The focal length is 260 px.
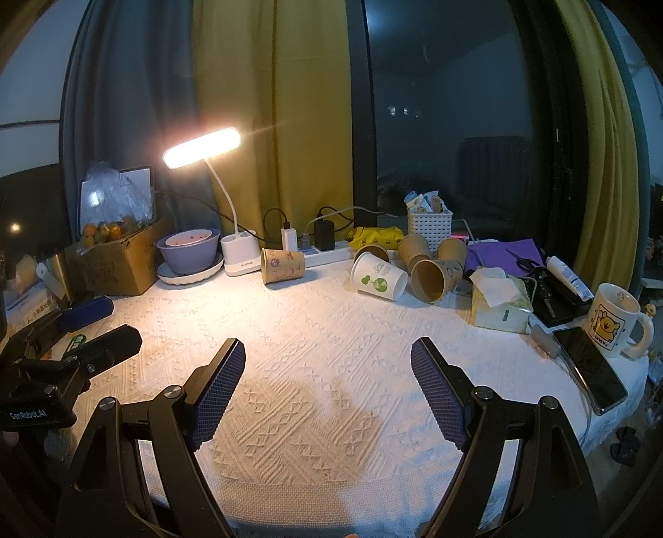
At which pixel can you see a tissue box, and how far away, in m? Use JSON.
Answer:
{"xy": [500, 310], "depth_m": 0.299}

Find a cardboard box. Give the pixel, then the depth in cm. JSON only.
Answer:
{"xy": [116, 261], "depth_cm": 41.3}

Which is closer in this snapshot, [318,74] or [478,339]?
[478,339]

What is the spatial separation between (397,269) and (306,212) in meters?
0.29

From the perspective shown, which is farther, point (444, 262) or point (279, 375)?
point (444, 262)

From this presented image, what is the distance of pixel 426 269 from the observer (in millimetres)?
421

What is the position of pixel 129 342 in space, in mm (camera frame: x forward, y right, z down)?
(109, -114, 40)

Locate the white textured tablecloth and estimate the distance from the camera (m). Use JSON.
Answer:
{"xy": [332, 373], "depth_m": 0.287}

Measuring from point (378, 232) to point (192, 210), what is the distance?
48.5 centimetres

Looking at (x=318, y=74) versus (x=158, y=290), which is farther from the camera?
(x=158, y=290)

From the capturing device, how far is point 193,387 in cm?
7.6

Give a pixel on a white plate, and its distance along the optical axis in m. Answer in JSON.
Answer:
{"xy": [190, 279], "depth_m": 0.504}

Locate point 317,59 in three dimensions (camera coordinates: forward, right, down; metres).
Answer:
(0.419, -0.024, -0.469)

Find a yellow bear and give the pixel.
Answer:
(613, 327)

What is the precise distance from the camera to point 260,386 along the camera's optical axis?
268 mm

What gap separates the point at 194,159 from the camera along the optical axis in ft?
1.32

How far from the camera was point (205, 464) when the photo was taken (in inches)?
6.54

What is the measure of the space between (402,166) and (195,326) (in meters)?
0.64

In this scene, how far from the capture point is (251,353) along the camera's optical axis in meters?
0.32

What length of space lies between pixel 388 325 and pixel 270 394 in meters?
0.20

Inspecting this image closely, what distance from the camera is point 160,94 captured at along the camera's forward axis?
0.45 m

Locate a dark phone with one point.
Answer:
(591, 368)

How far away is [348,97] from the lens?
1.562 feet
